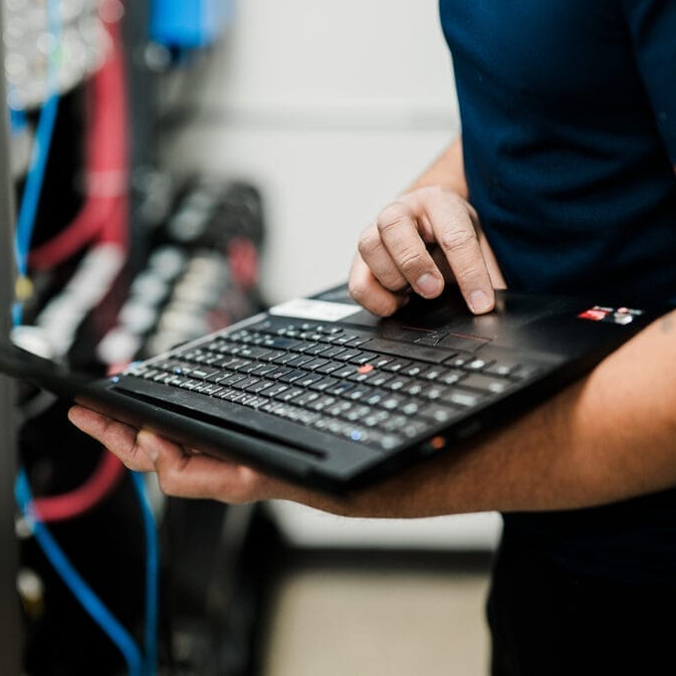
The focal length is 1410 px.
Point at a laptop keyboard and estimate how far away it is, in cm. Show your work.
Location: (342, 378)
Edges: (137, 366), (538, 372)
Size in pixels = √((538 - 137)² + (372 - 366)²) = 401 px
True size ≈ 24.0 cm
Depth = focal length · true size / size in pixels = 1410 · 24.0 / 401 = 84.4 cm
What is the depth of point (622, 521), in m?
0.958
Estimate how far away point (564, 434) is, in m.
0.830
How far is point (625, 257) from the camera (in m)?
0.922
